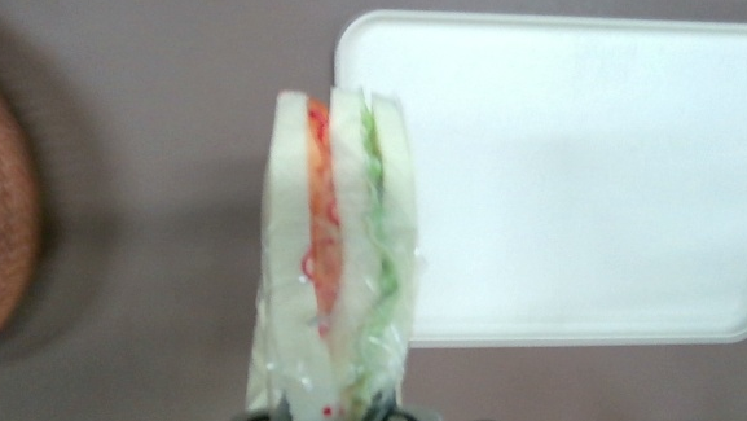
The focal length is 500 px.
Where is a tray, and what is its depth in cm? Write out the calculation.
Position in the image: (597, 174)
Edges: (575, 18), (575, 345)
Apparent span = 345 - 18 = 327 px
Actual span ≈ 28.0 cm
Distance from the camera = focal length · actual span / apparent span = 500 · 28.0 / 327 = 42.8 cm
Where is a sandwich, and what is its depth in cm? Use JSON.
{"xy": [335, 251], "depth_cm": 12.7}
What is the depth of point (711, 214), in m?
0.434
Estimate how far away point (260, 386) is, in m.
0.127
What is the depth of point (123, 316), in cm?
42.7
